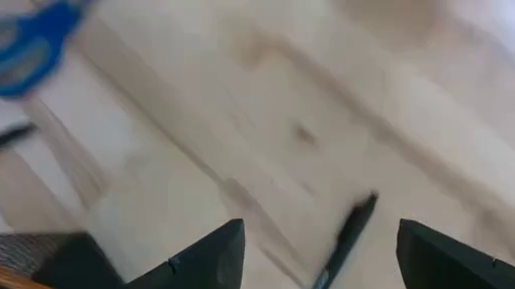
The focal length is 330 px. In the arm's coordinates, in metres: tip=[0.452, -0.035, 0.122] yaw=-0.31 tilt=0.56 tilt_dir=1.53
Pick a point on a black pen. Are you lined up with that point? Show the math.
Black pen: pixel (356, 220)
Going straight down, the gripper lands at: (340, 237)
Offset right in the picture ~ 0.012 m
Offset up in the picture ~ 0.011 m
Picture right, in the arm's axes = (cos(yaw), sin(yaw)) = (cos(-0.31), sin(-0.31)) = (0.952, -0.305)
Picture up, in the arm's axes = (-sin(yaw), cos(yaw)) = (0.305, 0.952)
Move = offset right * picture right + offset up * picture up = 0.012 * (0.952, -0.305) + 0.011 * (0.305, 0.952) = (0.015, 0.007) m
Goal = tip + move = (0.452, -0.035) + (0.015, 0.007) = (0.467, -0.028) m
Length of the move = sqrt(0.015**2 + 0.007**2) = 0.017 m
Lined up (within 0.02 m)? 0.017 < 0.02, so yes
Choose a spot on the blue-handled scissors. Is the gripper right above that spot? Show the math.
Blue-handled scissors: pixel (19, 40)
Going straight down, the gripper lands at: (340, 237)
Offset right in the picture ~ -0.265 m
Offset up in the picture ~ 0.163 m
Picture right, in the arm's axes = (cos(yaw), sin(yaw)) = (cos(-0.31), sin(-0.31)) = (0.952, -0.305)
Picture up, in the arm's axes = (-sin(yaw), cos(yaw)) = (0.305, 0.952)
Move = offset right * picture right + offset up * picture up = -0.265 * (0.952, -0.305) + 0.163 * (0.305, 0.952) = (-0.203, 0.236) m
Goal = tip + move = (0.452, -0.035) + (-0.203, 0.236) = (0.249, 0.201) m
Length of the move = sqrt((-0.203)**2 + 0.236**2) = 0.311 m
Lined up (within 0.02 m)? 0.311 >= 0.02, so no
